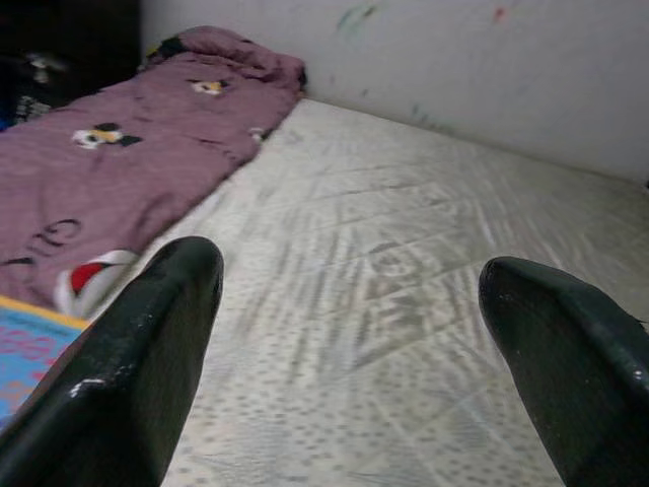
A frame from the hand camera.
Input: So how far is the spot at (103, 321) from the spot at (260, 166)?
a: 88.5 cm b: 300.6 cm c: 163.1 cm
Output: a
Input: How far does the camera sit from the spot at (139, 169)?
a: 75.5 cm b: 25.2 cm c: 43.6 cm
Output: a
Input: More than 93 cm between the camera and the spot at (448, 363)?
a: No b: Yes
Output: a
Input: Is it more than 3.3 cm from the camera to the spot at (103, 321)?
a: No b: Yes
Output: b
